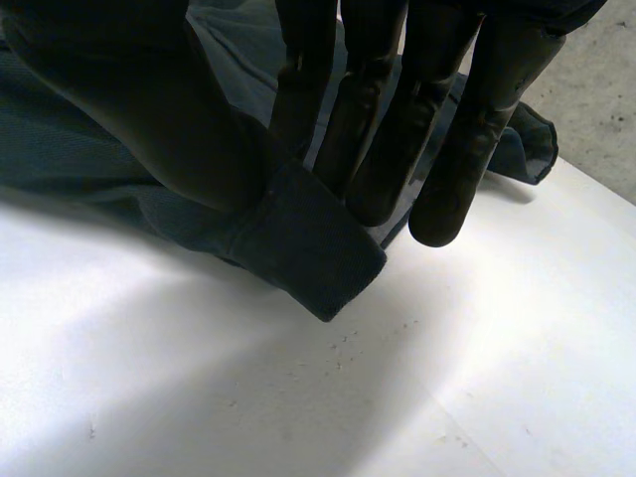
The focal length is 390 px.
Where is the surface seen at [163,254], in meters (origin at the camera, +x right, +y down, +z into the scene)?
(-0.059, 0.008, 0.152)

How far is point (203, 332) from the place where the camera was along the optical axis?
13.2cm

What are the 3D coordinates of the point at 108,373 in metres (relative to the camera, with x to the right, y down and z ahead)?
(-0.060, 0.041, 0.114)

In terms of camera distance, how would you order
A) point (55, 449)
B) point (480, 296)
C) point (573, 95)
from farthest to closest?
point (573, 95) > point (480, 296) > point (55, 449)

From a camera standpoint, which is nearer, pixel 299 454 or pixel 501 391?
pixel 299 454

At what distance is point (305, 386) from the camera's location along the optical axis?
129 mm

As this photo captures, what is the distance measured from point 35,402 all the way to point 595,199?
55.3cm

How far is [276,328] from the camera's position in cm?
14.3

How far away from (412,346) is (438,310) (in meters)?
0.031

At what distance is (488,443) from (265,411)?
0.275ft

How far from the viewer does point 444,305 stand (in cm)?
18.8

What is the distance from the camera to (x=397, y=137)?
0.116 meters

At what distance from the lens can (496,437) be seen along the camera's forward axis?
14.4 cm

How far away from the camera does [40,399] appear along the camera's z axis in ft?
0.342

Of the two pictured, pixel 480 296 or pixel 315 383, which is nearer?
pixel 315 383

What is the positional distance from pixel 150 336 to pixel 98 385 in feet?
0.066

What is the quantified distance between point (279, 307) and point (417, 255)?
9.5 centimetres

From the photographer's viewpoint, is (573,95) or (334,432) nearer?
(334,432)

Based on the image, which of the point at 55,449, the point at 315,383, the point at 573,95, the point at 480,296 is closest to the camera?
the point at 55,449

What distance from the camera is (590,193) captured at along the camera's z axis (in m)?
0.474

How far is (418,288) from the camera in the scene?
19.0 cm

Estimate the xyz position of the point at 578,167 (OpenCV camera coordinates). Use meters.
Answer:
(0.379, -0.097, 0.556)

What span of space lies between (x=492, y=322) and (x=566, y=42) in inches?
20.95
